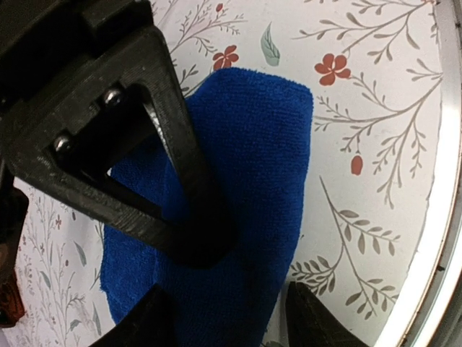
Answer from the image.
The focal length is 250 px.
The gripper should point straight at the blue towel near [250, 116]. How far must it move in each in-plane direction (centimetres)? Digits only. Positive means right and down.
[+0.7, -6.9]
Estimate the distance from the camera to the blue towel near [250, 116]. (in centimetres) Digits only.
7.7
